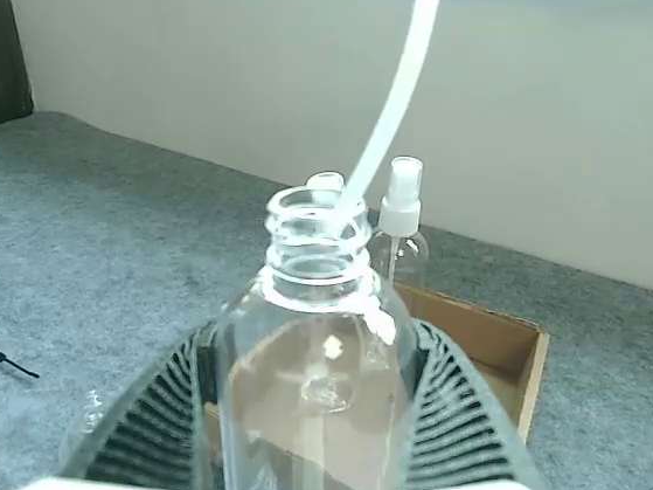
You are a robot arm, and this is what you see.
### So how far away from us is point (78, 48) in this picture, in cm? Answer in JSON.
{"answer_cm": 64.2}

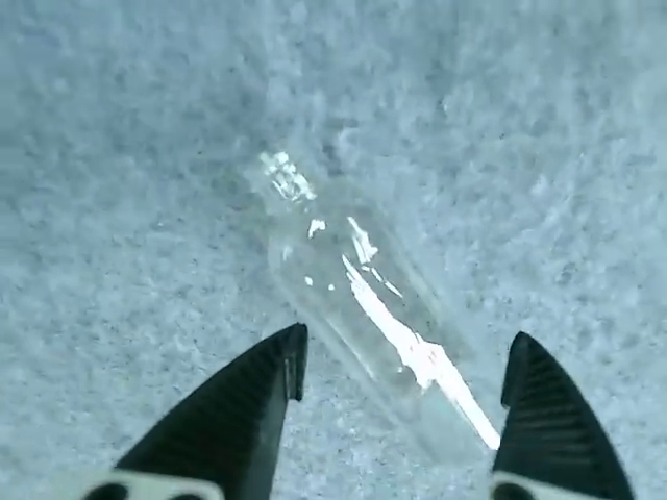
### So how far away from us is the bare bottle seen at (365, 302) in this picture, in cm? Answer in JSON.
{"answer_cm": 16.7}

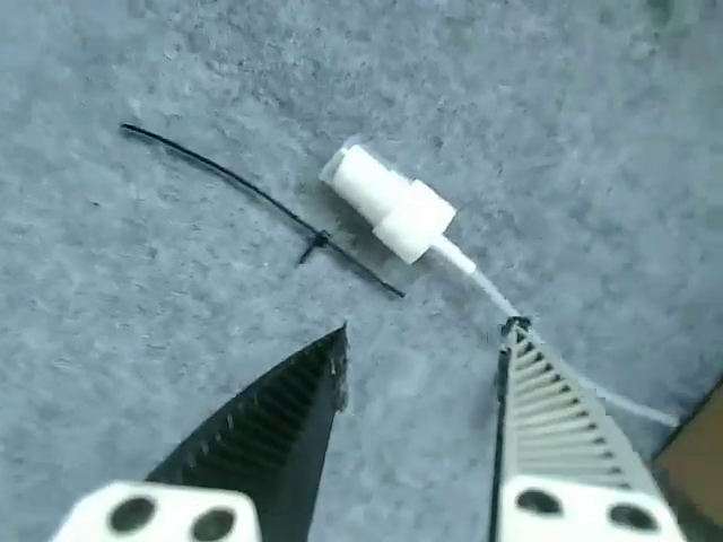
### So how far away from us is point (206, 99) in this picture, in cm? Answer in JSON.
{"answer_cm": 16.7}

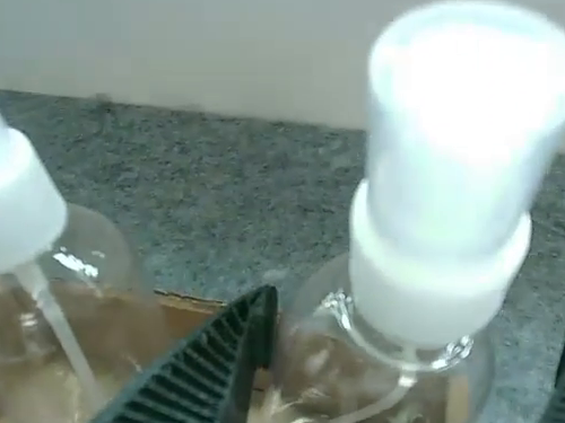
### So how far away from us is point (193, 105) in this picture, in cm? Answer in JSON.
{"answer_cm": 32.0}

